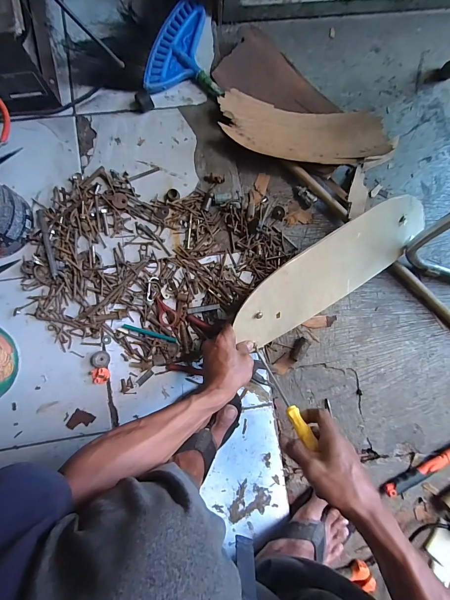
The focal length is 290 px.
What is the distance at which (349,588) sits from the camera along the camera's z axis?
0.347 m

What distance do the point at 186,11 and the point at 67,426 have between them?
2.669 ft

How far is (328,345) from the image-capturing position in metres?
0.583

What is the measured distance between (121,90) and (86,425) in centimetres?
63.7

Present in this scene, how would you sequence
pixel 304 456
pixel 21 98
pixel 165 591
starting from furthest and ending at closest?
pixel 21 98
pixel 304 456
pixel 165 591

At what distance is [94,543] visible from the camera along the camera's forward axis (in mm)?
161

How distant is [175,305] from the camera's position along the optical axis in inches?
21.80

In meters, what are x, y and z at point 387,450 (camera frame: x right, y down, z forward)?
(0.317, 0.294, 0.573)

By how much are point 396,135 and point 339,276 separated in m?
0.354

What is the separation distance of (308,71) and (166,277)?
0.521 meters

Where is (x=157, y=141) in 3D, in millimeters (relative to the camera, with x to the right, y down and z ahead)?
(-132, -309, 572)

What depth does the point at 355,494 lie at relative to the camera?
333 mm

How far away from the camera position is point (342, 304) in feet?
1.930

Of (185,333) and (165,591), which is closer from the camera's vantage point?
(165,591)

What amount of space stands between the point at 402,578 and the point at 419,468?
0.336 meters

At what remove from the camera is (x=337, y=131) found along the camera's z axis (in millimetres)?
584

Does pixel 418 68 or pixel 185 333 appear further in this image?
pixel 418 68

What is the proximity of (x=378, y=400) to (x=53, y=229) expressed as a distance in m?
0.695

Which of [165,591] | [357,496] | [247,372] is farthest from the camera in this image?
[247,372]

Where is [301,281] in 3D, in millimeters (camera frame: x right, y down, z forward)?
(123, -29, 472)

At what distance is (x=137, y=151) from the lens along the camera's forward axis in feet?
1.860

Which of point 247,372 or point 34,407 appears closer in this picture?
point 247,372

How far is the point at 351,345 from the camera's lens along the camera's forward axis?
58.6 cm
